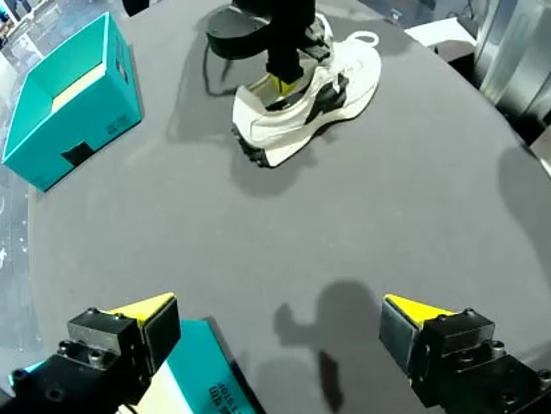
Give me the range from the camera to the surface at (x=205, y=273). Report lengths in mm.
about 369 mm

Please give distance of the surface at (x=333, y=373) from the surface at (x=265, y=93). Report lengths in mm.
about 374 mm

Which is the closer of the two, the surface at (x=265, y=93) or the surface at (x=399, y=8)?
the surface at (x=265, y=93)

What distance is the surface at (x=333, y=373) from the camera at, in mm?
about 296 mm

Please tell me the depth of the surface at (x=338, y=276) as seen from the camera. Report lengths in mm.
about 342 mm

